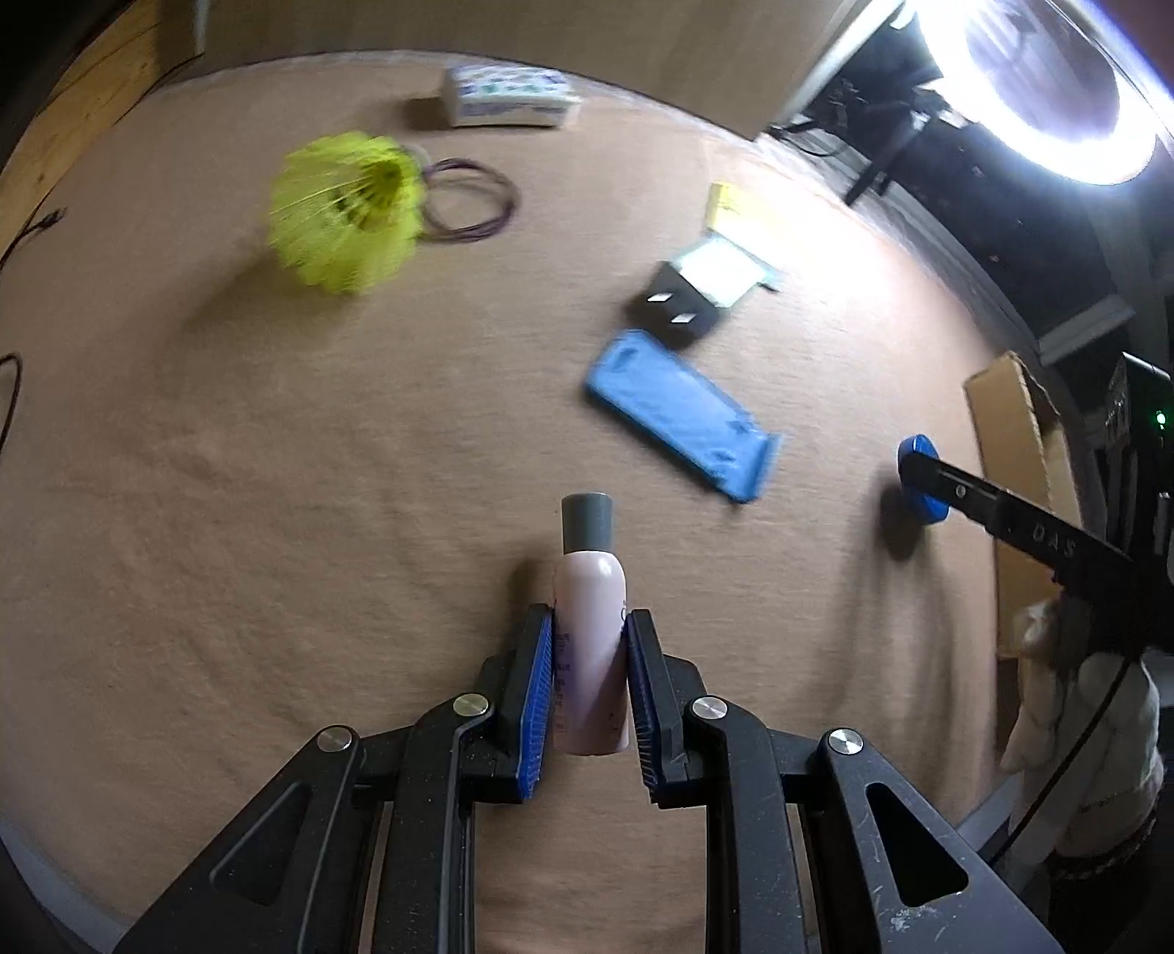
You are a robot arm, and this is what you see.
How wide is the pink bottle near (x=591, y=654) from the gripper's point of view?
0.018 m

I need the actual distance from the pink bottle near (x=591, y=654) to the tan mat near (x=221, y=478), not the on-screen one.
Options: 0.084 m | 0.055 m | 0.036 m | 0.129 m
0.129 m

